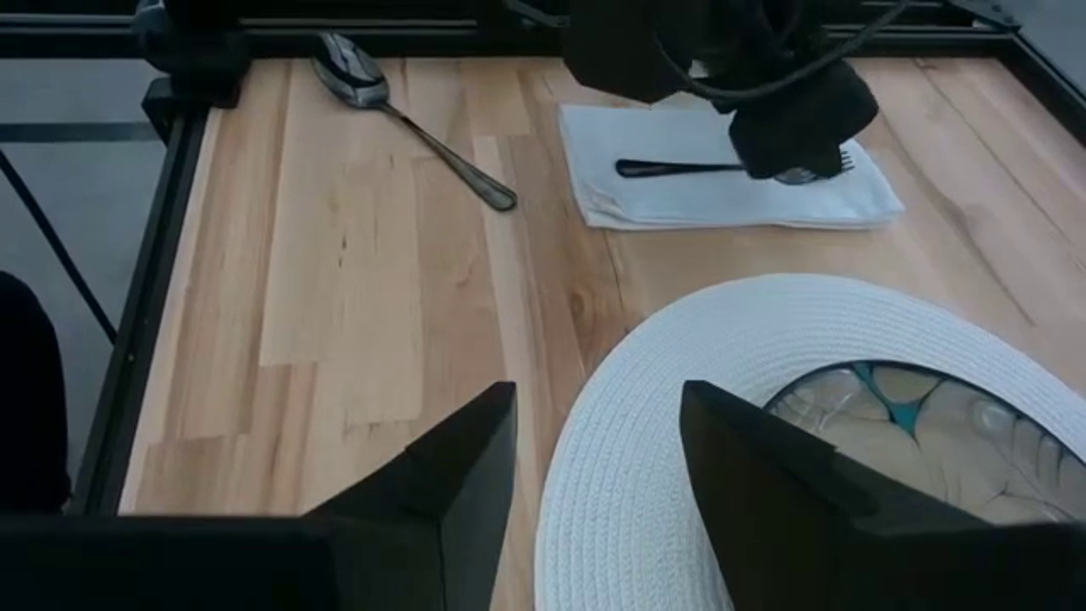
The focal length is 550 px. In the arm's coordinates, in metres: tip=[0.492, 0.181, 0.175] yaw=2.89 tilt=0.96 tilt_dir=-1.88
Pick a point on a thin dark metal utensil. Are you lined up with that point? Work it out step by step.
Thin dark metal utensil: pixel (348, 70)
Going straight down, the gripper lands at: (542, 560)
Offset right in the image ≈ -0.147 m
Offset up in the image ≈ 0.327 m
Image right, in the arm's axes = (cos(yaw), sin(yaw)) = (cos(2.89), sin(2.89)) = (-0.969, 0.249)
Image up, in the arm's axes = (-sin(yaw), cos(yaw)) = (-0.249, -0.969)
Move = offset right × image right + offset up × image up = -0.147 × (-0.969, 0.249) + 0.327 × (-0.249, -0.969) = (0.061, -0.353) m
New position = tip + move = (0.492, 0.181) + (0.061, -0.353) = (0.553, -0.172) m
Length of the move = √(0.061² + (-0.353)²) = 0.358 m
Lined up (within 0.02 m)? 0.358 ≥ 0.02, so no
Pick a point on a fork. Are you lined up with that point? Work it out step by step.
Fork: pixel (632, 168)
Going straight down, the gripper lands at: (542, 560)
Offset right in the image ≈ 0.063 m
Offset up in the image ≈ 0.259 m
Image right, in the arm's axes = (cos(yaw), sin(yaw)) = (cos(2.89), sin(2.89)) = (-0.969, 0.249)
Image up, in the arm's axes = (-sin(yaw), cos(yaw)) = (-0.249, -0.969)
Move = offset right × image right + offset up × image up = 0.063 × (-0.969, 0.249) + 0.259 × (-0.249, -0.969) = (-0.126, -0.235) m
New position = tip + move = (0.492, 0.181) + (-0.126, -0.235) = (0.366, -0.054) m
Length of the move = √((-0.126)² + (-0.235)²) = 0.267 m
Lined up (within 0.02 m)? 0.267 ≥ 0.02, so no
